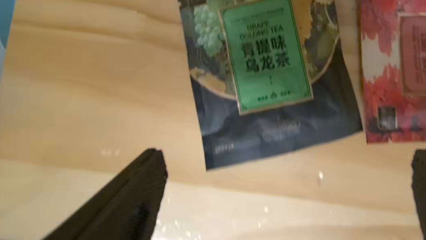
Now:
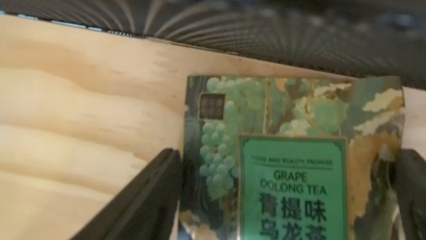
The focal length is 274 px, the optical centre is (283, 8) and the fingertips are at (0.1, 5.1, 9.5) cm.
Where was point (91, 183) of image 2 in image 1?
[112, 32]
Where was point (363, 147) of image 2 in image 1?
out of view
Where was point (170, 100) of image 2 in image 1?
out of view
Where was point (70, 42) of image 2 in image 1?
out of view
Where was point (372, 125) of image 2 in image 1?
out of view
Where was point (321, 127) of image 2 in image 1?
out of view
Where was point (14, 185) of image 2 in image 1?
[56, 37]
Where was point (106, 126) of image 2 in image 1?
out of view
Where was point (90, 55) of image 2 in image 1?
out of view
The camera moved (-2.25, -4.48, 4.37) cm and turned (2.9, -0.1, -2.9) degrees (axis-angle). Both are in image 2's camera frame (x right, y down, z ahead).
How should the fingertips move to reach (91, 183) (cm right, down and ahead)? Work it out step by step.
In image 1: (112, 32)
Lens distortion: small
Without the rotation = (112, 32) rotated by (-2.9, 0.1, 2.9) degrees = (110, 37)
Shift in y = 37 - 183 = -146 px
Pixels from centre = 37 - 8 = 29 px
Depth = (focal length · move down - pixels from centre · move ahead) / shift = (274 · (-4.48) - 29 · 4.37) / (-146) = (-1227.52 - 126.73) / (-146) = -1354.25 / (-146) = 9.3 cm
Right of the camera ≈ -6.6 cm
Down from the camera ≈ 5.6 cm
Offset = (right, down, depth) - fingertips = (-6.6, 5.6, 9.3) - (0.1, 5.1, 9.5) = (-6.7, 0.5, -0.2) cm
Between the fingers? no
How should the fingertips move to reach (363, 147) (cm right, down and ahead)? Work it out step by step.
In image 1: out of view, so can't triangulate
Depth by eye ≈ 8.9 cm
Right of the camera ≈ 2.6 cm
Down from the camera ≈ 4.2 cm
Offset = (right, down, depth) - fingertips = (2.6, 4.2, 8.9) - (0.1, 5.1, 9.5) = (2.5, -0.9, -0.6) cm
Between the fingers? maybe
